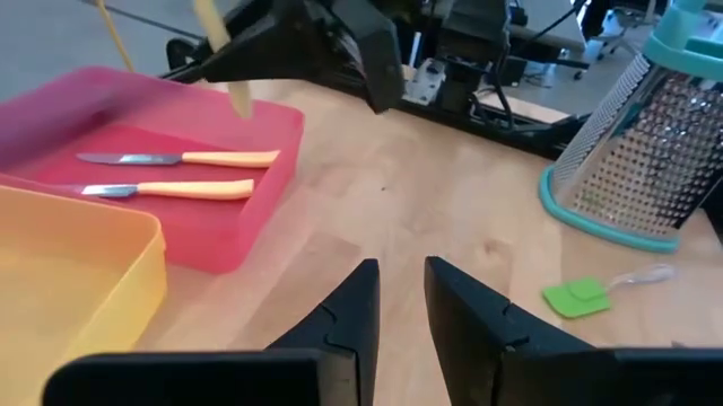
Which side should I shove the green utensil @ x=576, y=298 from, left or right, so it slides out of the frame across the more distant side edge? Right
Would the pale handle @ x=237, y=190 be left of centre in a horizontally flipped copy of this image? No
With a gradient filter shading the lower part of the frame, which of the green utensil @ x=576, y=298 or the pale handle @ x=237, y=190 receives heavier shading? The green utensil
Knock the pale handle @ x=237, y=190 into the green utensil @ x=576, y=298: which way does the green utensil @ x=576, y=298 go on camera, right or left? Right
Scanning this photo from bottom to top, which of the green utensil @ x=576, y=298 or the pale handle @ x=237, y=190 do you reach last? The pale handle
